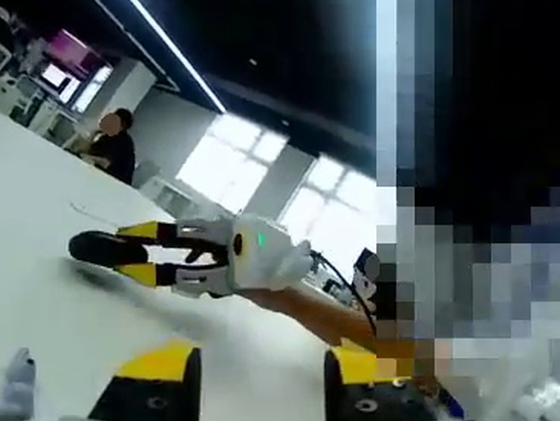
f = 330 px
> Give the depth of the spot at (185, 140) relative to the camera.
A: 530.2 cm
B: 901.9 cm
A: 530.2 cm
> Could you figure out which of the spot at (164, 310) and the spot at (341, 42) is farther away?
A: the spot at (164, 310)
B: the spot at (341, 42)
B: the spot at (341, 42)
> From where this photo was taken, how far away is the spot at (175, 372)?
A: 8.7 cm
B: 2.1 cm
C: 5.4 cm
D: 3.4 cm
A: 8.7 cm
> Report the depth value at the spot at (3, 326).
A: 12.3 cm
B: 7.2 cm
A: 12.3 cm
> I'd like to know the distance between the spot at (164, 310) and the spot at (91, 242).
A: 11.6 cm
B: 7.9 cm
A: 11.6 cm
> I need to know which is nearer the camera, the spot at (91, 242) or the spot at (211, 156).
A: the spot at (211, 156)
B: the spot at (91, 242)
B: the spot at (91, 242)
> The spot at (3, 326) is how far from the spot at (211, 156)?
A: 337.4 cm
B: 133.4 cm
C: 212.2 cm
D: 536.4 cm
D: 536.4 cm
